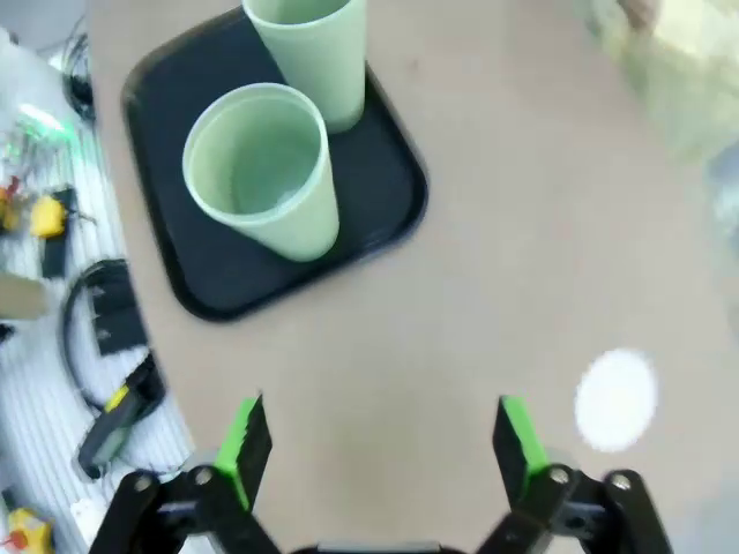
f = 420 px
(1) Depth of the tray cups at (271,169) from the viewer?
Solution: It's roughly 31.5 cm from the lens.
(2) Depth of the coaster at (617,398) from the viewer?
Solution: It's roughly 35.8 cm from the lens.
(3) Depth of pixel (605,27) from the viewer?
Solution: It's roughly 40.2 cm from the lens.
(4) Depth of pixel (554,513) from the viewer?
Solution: It's roughly 8.5 cm from the lens.
